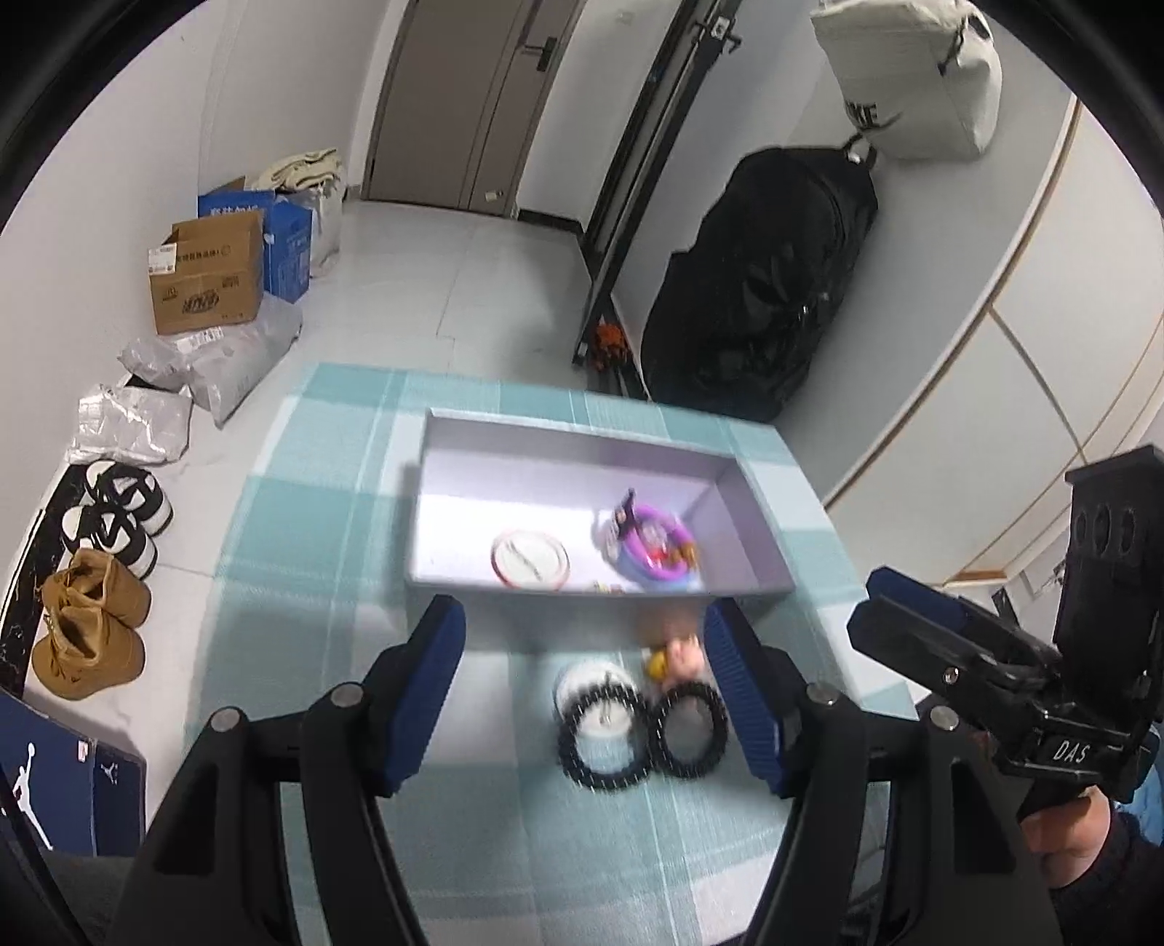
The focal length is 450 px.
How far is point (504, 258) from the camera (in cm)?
165.4
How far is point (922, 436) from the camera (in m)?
0.449
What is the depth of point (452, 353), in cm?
109.4
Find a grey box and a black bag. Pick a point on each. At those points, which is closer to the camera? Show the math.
Grey box: at (491, 477), depth: about 24.6 cm
Black bag: at (741, 313), depth: about 49.1 cm
Depths: 24.6 < 49.1
Closer to the camera: grey box
